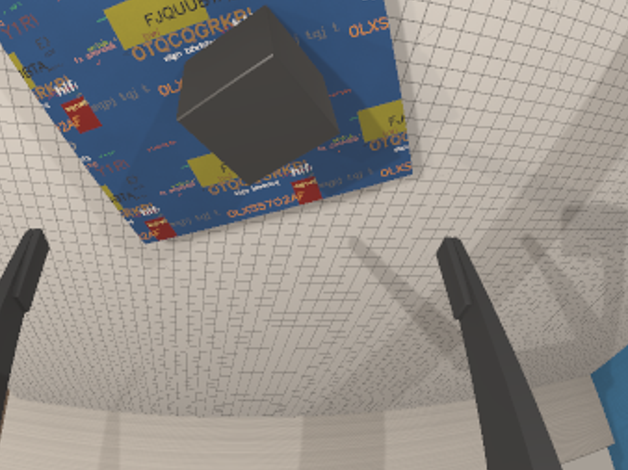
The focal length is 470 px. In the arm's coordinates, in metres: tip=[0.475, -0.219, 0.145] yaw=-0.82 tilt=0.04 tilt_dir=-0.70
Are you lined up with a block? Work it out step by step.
Block: at (255, 99)
Spot straight below the gripper: (238, 98)
Offset right in the picture ≈ 0.006 m
Offset up in the picture ≈ 0.000 m
Picture right, in the arm's axes = (cos(yaw), sin(yaw)) = (cos(-0.82), sin(-0.82)) = (0.682, -0.731)
Picture up, in the arm's axes = (-sin(yaw), cos(yaw)) = (0.731, 0.682)
Move = offset right × picture right + offset up × picture up = 0.006 × (0.682, -0.731) + 0.000 × (0.731, 0.682) = (0.004, -0.004) m
Target = tip + move = (0.475, -0.219) + (0.004, -0.004) = (0.479, -0.223) m
Length of the move = √(0.004² + (-0.004)²) = 0.006 m
Lined up (within 0.02 m)? 0.006 < 0.02, so yes
